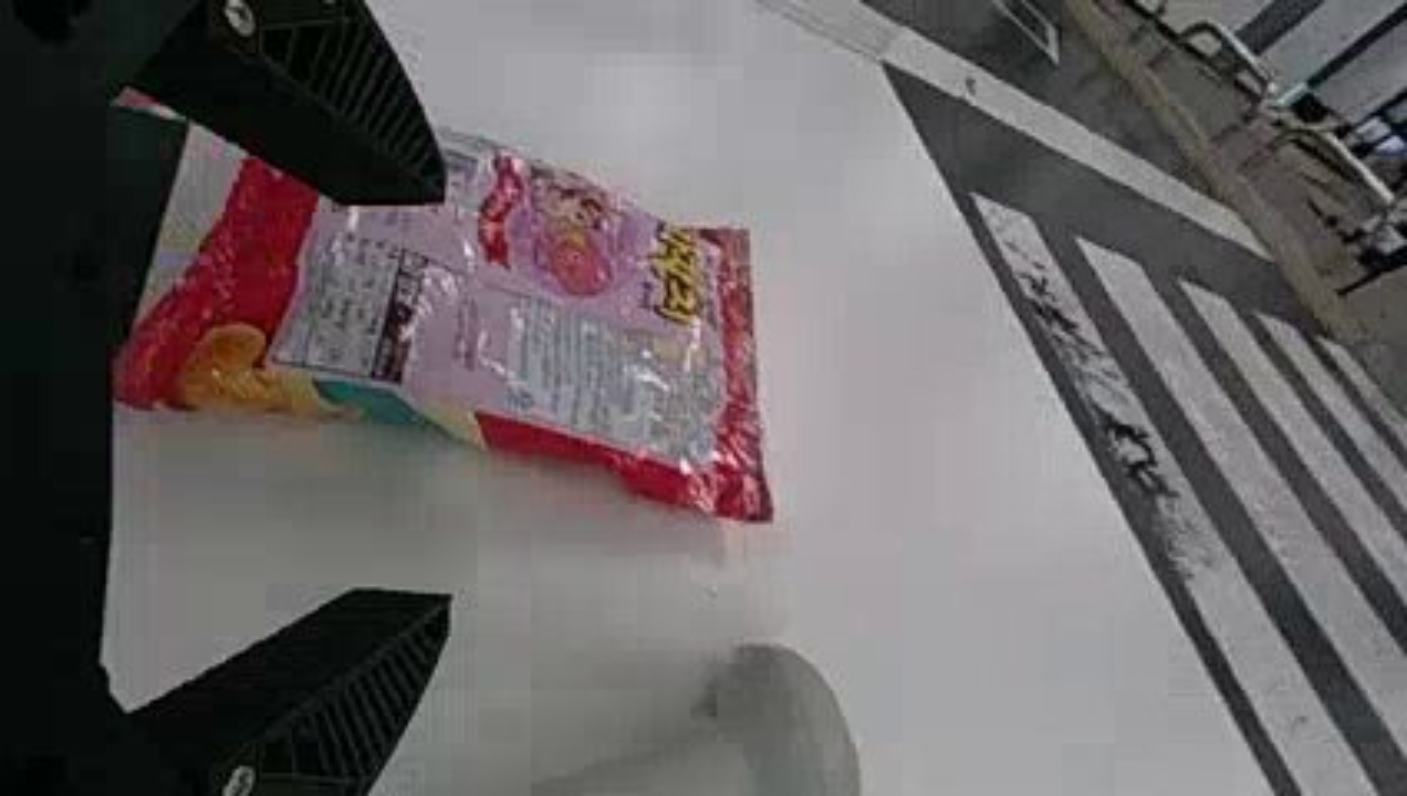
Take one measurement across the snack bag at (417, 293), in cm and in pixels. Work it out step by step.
True size ≈ 24.8 cm
Endpoints: (160, 245), (753, 356)
Apparent size = sqrt((753 - 160)^2 + (356 - 245)^2) = 603 px
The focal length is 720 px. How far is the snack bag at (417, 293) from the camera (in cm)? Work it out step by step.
Depth = focal length * true size / apparent size = 720 * 24.8 / 603 = 29.6 cm
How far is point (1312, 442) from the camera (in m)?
3.451
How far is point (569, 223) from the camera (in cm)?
31.9
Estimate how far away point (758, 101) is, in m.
0.614
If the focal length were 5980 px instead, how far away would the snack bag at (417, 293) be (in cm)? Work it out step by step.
Depth = focal length * true size / apparent size = 5980 * 24.8 / 603 = 245.9 cm
